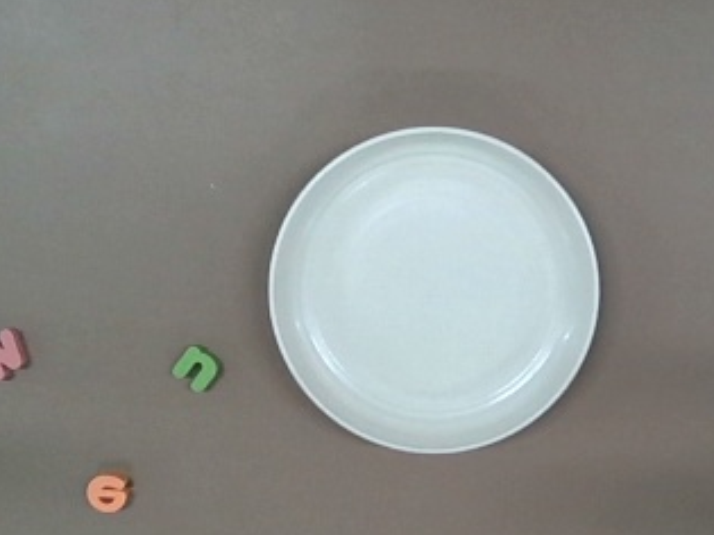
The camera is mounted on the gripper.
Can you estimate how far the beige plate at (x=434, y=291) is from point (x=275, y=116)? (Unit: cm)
14.2
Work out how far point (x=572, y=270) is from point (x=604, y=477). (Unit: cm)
14.2
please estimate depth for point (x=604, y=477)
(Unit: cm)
55.3
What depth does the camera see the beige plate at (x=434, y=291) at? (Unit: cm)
54.7
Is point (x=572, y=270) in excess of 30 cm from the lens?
yes
